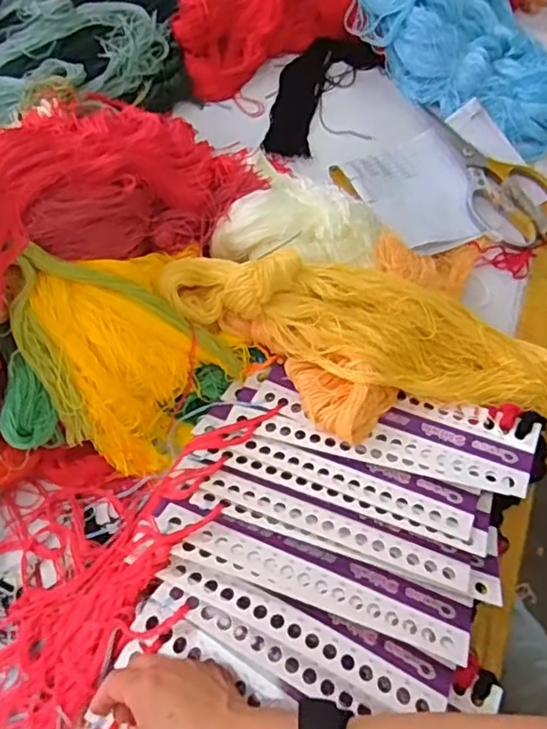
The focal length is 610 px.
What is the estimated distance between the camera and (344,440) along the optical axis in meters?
0.526

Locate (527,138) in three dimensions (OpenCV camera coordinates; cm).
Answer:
(29.3, -26.2, 71.5)

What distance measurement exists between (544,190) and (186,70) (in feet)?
1.441

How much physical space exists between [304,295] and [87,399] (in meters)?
0.209

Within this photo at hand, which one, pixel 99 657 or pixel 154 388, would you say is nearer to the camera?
pixel 99 657

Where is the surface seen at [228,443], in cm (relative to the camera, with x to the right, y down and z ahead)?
(-3.9, 6.8, 52.9)

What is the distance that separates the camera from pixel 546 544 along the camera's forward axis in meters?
1.202

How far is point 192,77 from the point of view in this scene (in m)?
0.739

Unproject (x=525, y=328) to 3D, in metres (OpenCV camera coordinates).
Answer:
(0.259, -0.037, 0.634)

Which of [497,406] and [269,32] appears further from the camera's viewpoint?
[269,32]

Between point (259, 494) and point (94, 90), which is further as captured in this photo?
point (94, 90)

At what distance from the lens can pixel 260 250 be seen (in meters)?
0.589

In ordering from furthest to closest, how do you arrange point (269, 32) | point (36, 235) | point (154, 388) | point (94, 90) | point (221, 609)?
point (269, 32) > point (94, 90) > point (154, 388) > point (36, 235) > point (221, 609)

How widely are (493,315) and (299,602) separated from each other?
0.364 meters

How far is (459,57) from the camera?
0.713 meters

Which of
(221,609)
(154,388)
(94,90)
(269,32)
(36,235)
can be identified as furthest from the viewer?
(269,32)

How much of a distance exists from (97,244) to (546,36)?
25.32 inches

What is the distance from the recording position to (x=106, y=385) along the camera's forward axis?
52.2 cm

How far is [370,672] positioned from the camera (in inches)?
16.18

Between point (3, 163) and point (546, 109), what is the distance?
1.920 ft

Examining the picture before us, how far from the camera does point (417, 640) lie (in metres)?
0.428

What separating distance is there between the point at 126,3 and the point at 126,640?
688 millimetres

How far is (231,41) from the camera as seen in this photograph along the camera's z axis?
2.461 feet
